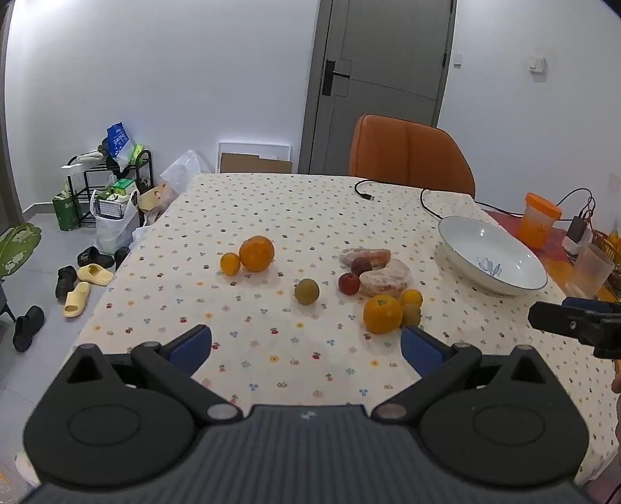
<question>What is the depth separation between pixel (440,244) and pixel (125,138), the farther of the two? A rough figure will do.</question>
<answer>Approximately 1.0 m.</answer>
